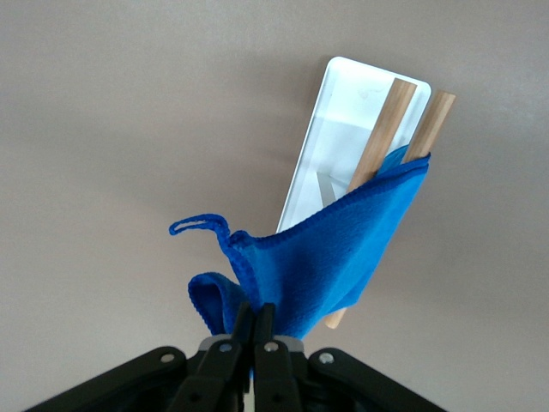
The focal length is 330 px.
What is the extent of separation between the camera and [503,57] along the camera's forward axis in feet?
1.053

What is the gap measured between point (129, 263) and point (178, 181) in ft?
0.459

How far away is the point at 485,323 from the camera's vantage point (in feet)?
1.522

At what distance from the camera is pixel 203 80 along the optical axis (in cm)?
33.8

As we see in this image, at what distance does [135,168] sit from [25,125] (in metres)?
0.125

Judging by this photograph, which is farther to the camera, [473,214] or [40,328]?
[40,328]

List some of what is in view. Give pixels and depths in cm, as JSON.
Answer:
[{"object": "rods", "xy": [381, 129], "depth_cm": 22.2}, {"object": "towel", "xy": [343, 257], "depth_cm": 18.6}]

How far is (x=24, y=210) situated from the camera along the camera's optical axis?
0.407m

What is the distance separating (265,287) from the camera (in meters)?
0.160

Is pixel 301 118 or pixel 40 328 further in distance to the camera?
pixel 40 328

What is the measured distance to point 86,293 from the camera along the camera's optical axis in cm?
46.1

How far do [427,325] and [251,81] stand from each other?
403 mm

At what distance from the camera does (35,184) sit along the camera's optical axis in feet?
1.286

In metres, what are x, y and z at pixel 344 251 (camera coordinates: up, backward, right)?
(-0.023, -0.187, 0.038)

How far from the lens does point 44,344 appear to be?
1.658 feet

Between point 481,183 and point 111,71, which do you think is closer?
point 111,71

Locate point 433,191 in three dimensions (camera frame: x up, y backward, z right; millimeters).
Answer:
(21, -383, 181)

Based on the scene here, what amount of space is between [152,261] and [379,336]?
0.336m
